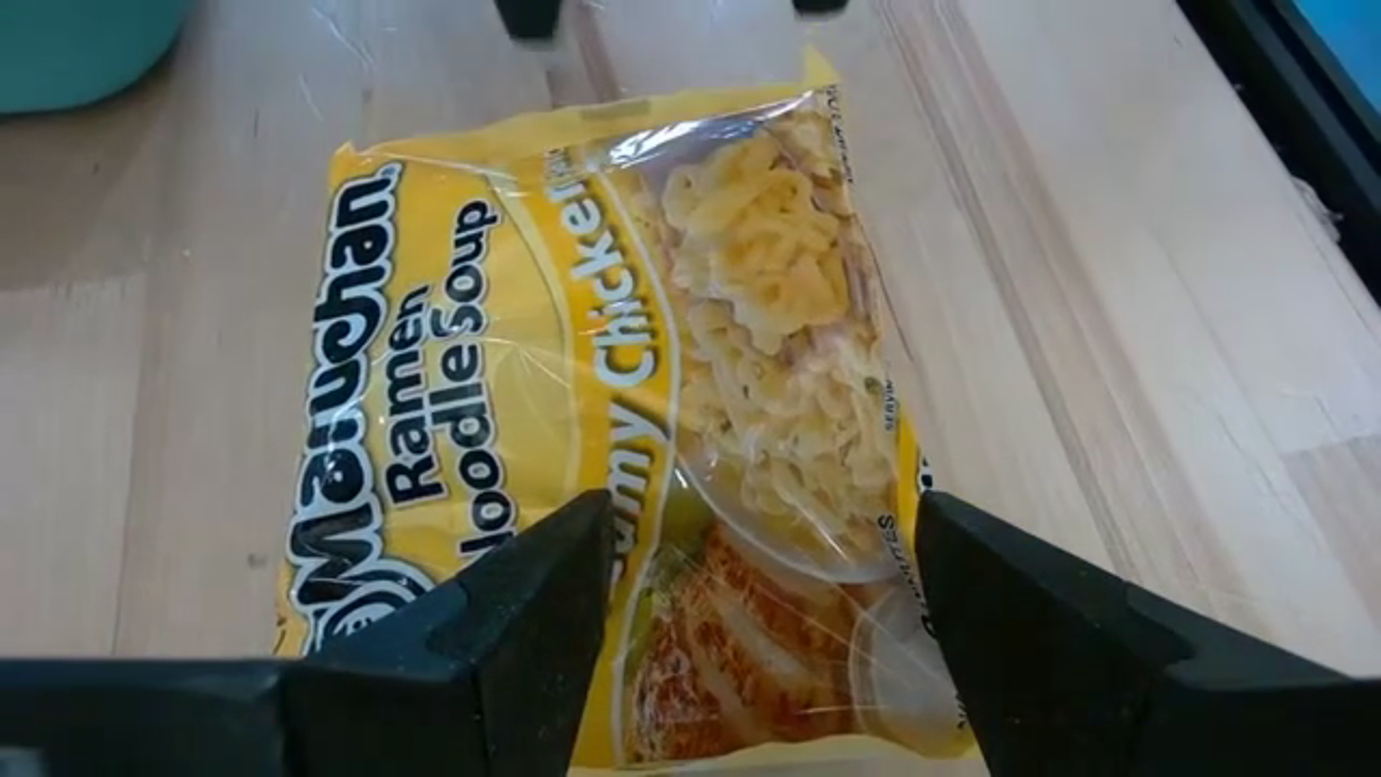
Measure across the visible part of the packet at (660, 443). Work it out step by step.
True span ≈ 10.0 cm
Endpoints: (293, 509), (897, 402)
Span in pixels = sqrt((897 - 293)^2 + (509 - 402)^2) = 613 px
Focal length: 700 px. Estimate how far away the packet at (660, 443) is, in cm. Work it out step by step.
Distance = focal length * true span / span in pixels = 700 * 10.0 / 613 = 11.4 cm
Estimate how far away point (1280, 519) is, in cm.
14.5
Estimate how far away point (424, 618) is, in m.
0.065
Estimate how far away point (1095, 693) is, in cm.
6.4
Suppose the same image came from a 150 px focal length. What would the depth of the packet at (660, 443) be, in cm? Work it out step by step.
Distance = focal length * true span / span in pixels = 150 * 10.0 / 613 = 2.4 cm
